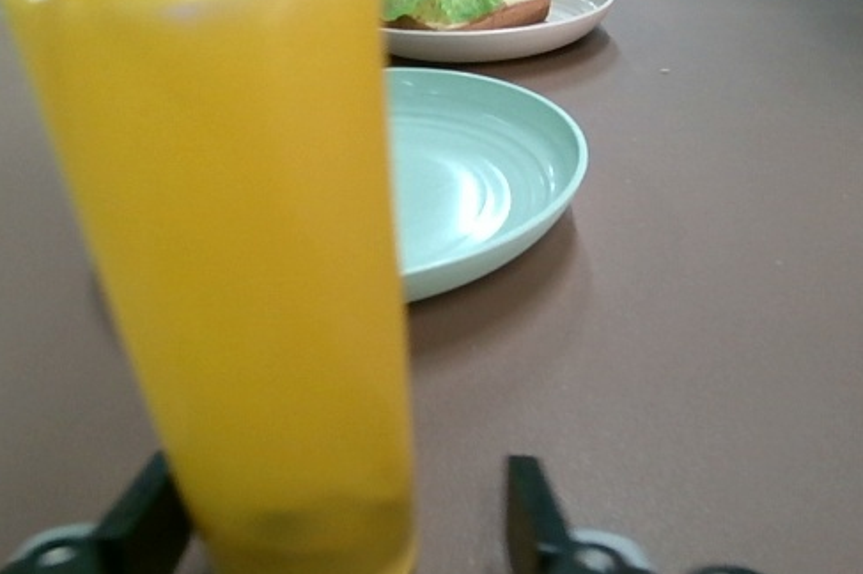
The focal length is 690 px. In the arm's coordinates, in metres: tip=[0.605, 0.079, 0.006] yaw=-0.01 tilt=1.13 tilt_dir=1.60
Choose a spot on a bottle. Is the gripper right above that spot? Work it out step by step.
Bottle: at (192, 11)
Spot straight below the gripper: (361, 516)
Gap right in the picture ≈ -0.002 m
Gap up in the picture ≈ -0.033 m, ignoring height (the point only appears above the landing spot because of the viewpoint)
Picture right, in the arm's axes = (cos(yaw), sin(yaw)) = (cos(-0.01), sin(-0.01)) = (1.000, -0.010)
Picture up, in the arm's axes = (-sin(yaw), cos(yaw)) = (0.010, 1.000)
Move = gap right · picture right + gap up · picture up = -0.002 · (1.000, -0.010) + (-0.033) · (0.010, 1.000) = (-0.002, -0.033) m
Target = tip + move = (0.605, 0.079) + (-0.002, -0.033) = (0.603, 0.046) m
Length of the move = √((-0.002)² + (-0.033)²) = 0.033 m
Lined up (within 0.02 m)? 0.033 ≥ 0.02, so no
